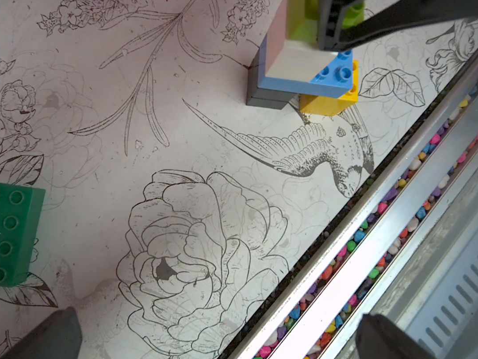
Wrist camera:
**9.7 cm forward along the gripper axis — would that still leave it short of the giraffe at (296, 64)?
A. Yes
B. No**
A.

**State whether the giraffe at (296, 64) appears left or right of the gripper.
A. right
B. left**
A.

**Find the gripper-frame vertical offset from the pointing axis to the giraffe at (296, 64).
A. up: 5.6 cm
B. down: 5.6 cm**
A.

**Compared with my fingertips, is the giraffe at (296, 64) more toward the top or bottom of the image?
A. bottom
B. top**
B.

